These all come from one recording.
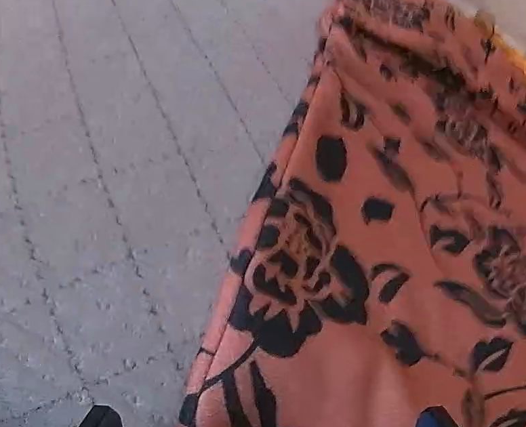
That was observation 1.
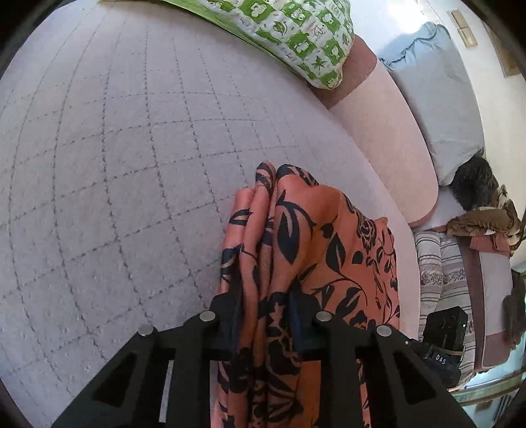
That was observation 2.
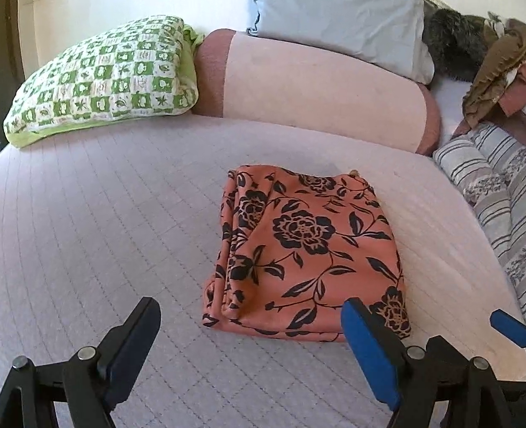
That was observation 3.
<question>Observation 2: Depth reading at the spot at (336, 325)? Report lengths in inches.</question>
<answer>2.6 inches</answer>
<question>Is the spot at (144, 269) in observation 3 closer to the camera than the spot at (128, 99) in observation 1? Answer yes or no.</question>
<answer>no</answer>
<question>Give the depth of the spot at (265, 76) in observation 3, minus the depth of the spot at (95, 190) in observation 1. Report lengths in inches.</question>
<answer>19.3 inches</answer>
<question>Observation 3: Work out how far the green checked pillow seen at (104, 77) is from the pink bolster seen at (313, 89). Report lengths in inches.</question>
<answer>22.3 inches</answer>
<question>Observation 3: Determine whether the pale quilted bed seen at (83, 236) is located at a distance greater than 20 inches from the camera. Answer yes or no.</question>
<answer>no</answer>
